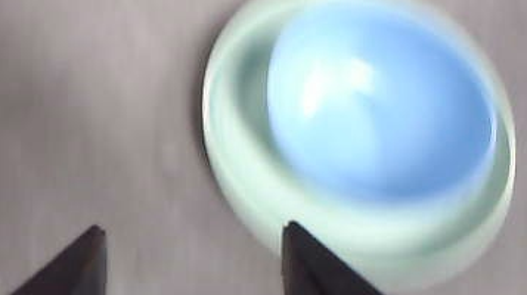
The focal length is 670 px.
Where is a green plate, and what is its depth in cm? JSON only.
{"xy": [414, 245], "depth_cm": 41.7}
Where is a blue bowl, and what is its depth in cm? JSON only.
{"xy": [381, 105], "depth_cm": 44.7}
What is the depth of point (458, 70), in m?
0.422
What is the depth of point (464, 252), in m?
0.420
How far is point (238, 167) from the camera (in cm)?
40.9
